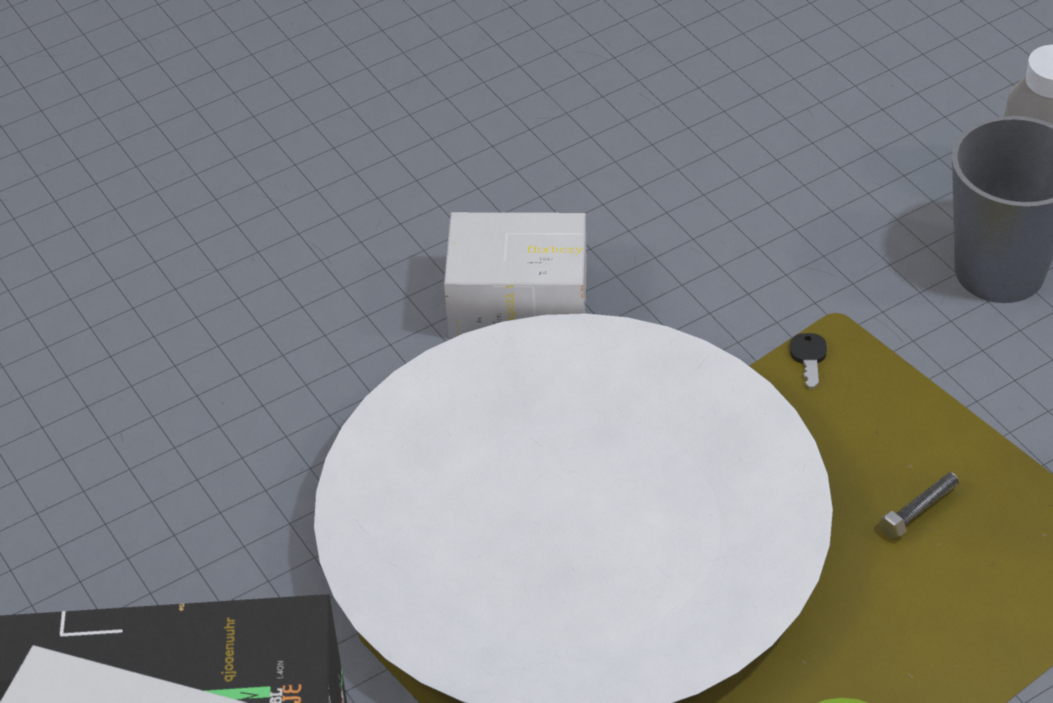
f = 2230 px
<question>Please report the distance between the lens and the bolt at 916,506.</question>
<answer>112.1 cm</answer>
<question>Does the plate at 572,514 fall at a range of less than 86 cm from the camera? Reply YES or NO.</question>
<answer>NO</answer>
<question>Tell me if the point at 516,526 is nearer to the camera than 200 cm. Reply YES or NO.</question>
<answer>YES</answer>
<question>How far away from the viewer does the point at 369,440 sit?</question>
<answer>115.1 cm</answer>
